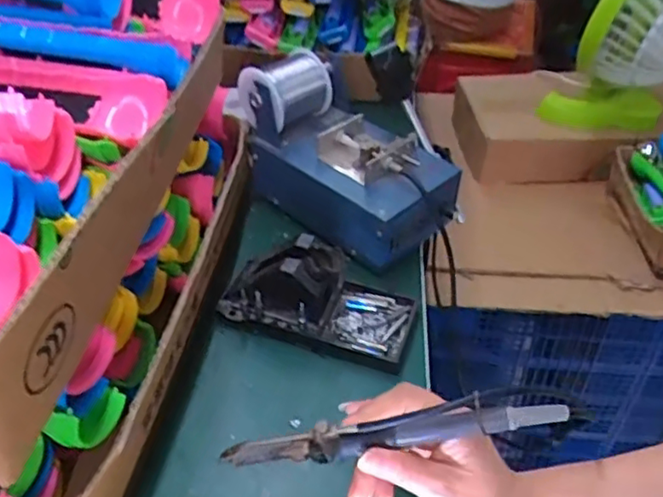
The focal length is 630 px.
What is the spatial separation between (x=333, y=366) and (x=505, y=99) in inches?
26.77

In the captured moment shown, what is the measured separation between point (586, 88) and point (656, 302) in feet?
1.127

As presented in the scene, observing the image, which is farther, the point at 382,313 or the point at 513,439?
the point at 513,439

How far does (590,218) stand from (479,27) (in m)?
0.651

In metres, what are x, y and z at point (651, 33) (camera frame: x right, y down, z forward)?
(0.395, -0.266, 0.775)

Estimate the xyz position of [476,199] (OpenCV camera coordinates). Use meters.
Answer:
(0.221, -0.074, 0.953)

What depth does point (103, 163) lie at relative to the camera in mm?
414

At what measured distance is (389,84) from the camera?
58.9 cm

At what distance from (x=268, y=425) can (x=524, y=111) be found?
68.7 centimetres

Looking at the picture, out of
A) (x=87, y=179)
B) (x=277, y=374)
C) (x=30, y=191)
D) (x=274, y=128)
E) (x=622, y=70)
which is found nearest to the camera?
(x=30, y=191)

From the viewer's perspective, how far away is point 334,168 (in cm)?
58.0

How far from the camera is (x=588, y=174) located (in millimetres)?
966

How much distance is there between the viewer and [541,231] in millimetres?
919

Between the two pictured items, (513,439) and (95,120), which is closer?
(95,120)

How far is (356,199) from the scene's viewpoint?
54.9 cm

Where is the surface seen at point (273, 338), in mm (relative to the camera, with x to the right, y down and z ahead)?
(-48, 74, 520)

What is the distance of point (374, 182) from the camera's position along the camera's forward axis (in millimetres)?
558

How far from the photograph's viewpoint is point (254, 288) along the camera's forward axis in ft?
1.670

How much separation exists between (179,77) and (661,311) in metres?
0.653

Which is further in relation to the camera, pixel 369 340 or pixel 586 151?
pixel 586 151

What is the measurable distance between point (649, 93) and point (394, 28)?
1.287 feet

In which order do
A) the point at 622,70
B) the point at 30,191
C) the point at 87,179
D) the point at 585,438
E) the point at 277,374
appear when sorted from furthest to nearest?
the point at 585,438 > the point at 622,70 > the point at 277,374 > the point at 87,179 > the point at 30,191

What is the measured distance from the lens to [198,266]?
473 mm
